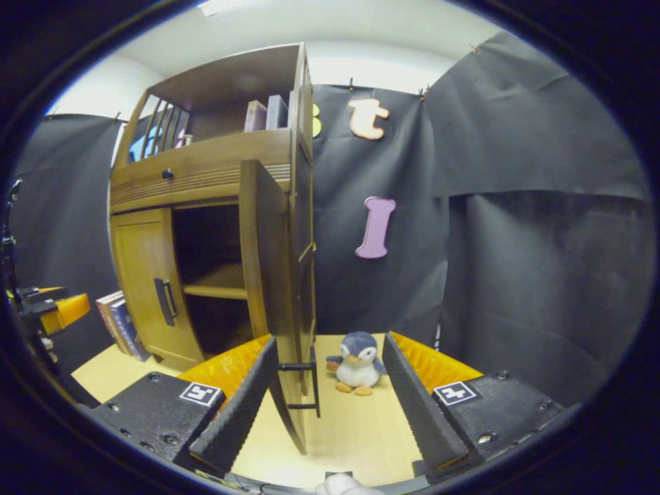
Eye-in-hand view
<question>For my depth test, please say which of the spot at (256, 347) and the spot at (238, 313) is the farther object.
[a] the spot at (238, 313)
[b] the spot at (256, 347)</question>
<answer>a</answer>
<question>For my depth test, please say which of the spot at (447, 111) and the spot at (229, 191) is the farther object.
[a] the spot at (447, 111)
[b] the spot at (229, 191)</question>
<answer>a</answer>
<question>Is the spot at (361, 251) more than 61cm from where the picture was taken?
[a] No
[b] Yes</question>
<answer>b</answer>
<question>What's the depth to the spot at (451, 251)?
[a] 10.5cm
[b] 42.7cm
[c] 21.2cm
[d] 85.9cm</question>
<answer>d</answer>
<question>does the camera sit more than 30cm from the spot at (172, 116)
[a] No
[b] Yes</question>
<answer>b</answer>
